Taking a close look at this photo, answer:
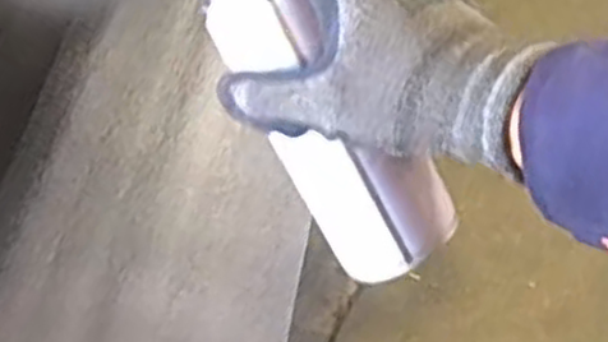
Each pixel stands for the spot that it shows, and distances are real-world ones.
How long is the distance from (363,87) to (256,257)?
0.856 feet

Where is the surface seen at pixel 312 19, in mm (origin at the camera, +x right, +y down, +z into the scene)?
(4, -66, 426)

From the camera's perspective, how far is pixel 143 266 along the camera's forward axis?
24.58 inches

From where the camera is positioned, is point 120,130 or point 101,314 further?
point 120,130

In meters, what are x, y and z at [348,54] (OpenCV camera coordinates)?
(0.019, -0.049, 0.409)

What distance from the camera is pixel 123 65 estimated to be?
718 millimetres

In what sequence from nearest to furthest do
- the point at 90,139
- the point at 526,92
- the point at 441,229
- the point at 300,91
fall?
the point at 526,92, the point at 300,91, the point at 441,229, the point at 90,139

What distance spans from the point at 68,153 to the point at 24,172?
0.03m

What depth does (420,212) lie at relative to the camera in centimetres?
47.0

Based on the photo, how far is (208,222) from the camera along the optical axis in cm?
65.4

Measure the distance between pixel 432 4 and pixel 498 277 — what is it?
312 mm

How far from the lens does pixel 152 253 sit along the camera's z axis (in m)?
0.63

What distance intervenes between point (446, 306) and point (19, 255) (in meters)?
0.28

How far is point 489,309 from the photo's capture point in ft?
2.16

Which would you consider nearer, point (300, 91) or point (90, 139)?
point (300, 91)

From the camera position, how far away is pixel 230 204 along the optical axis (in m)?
0.67

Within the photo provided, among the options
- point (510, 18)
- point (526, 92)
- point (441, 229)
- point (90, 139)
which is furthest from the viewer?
point (510, 18)

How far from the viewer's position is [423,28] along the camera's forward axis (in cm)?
40.2

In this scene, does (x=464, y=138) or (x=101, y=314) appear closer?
(x=464, y=138)

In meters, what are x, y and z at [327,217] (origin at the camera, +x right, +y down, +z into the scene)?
(0.012, 0.023, 0.489)

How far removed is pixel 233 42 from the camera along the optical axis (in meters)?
0.45

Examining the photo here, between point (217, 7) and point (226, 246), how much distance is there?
0.23 metres

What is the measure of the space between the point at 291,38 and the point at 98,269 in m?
0.25
